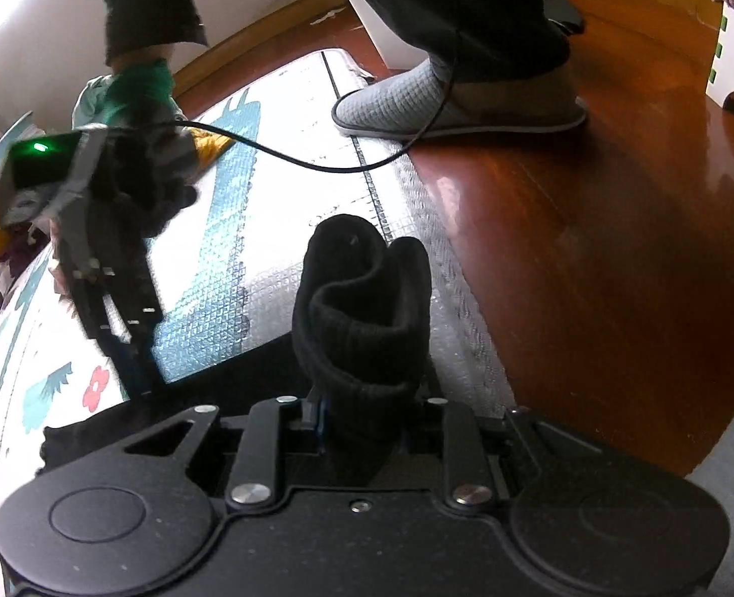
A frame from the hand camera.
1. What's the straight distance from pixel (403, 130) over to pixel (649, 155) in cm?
22.4 cm
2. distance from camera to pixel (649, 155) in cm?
21.8 cm
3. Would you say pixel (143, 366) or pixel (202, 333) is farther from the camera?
pixel (202, 333)
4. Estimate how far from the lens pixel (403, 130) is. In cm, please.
32.5 cm
